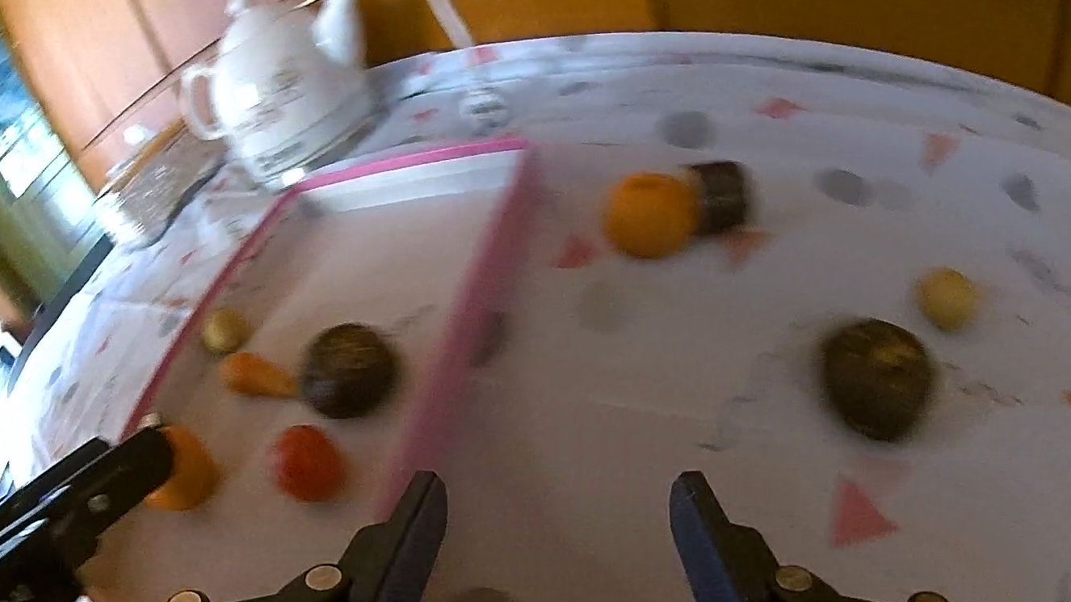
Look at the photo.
If the small yellow fruit located at (947, 296) were dragged vertically to the bottom of the photo, would the bottom-left quarter contain it? Format: JSON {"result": "no"}
If a cursor that belongs on the orange located at (650, 219) sat on the small yellow fruit located at (947, 296) instead, which way would it be off, right or left? Format: JSON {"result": "right"}
